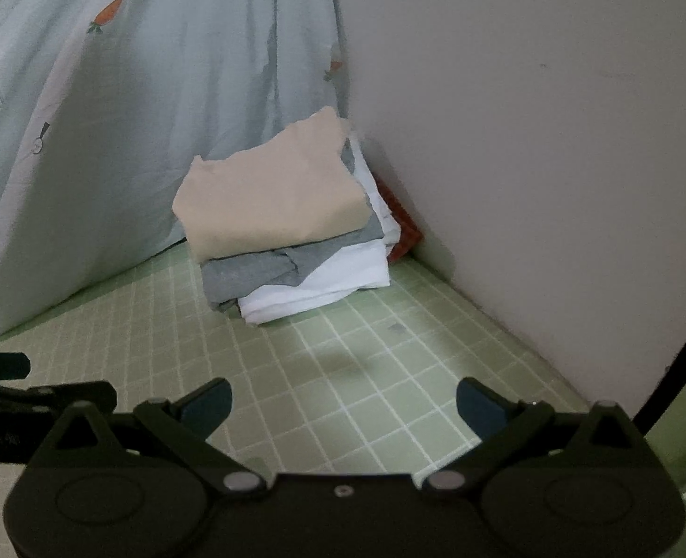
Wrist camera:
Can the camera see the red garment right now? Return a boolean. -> true
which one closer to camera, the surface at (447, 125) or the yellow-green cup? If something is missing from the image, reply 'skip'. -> skip
